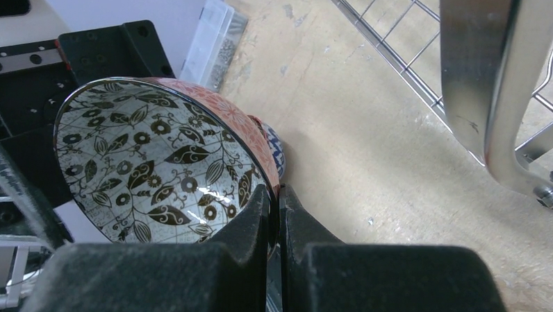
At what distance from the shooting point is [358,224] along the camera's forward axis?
0.290 metres

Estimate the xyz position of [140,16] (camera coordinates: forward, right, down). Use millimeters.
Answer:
(658, -297, -306)

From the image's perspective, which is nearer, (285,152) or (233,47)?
(285,152)

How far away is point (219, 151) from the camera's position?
17.7cm

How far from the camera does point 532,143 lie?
0.136 meters

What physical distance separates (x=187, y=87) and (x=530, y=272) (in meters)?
0.226

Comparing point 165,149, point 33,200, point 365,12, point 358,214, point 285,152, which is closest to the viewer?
point 33,200

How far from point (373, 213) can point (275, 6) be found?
36.8 centimetres

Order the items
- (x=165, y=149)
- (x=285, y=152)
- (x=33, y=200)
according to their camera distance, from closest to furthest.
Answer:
(x=33, y=200) < (x=165, y=149) < (x=285, y=152)

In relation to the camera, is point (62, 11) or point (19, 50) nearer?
point (19, 50)

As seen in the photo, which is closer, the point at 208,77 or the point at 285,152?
the point at 285,152

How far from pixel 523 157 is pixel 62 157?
0.229 m

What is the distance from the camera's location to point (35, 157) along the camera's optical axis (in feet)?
0.597

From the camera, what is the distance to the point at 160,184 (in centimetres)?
18.0

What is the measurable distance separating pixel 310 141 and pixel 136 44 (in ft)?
0.714

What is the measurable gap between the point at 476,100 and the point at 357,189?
235 millimetres

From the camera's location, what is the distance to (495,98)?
63 mm

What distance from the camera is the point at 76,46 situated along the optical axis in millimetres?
194

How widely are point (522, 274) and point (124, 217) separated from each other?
24.6 cm

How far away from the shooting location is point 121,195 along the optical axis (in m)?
0.173

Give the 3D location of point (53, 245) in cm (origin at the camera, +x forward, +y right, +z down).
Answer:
(13.1, -9.8, 3.9)

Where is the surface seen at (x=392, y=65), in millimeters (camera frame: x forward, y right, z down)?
(288, 111, -87)

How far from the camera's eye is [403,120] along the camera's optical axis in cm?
27.0
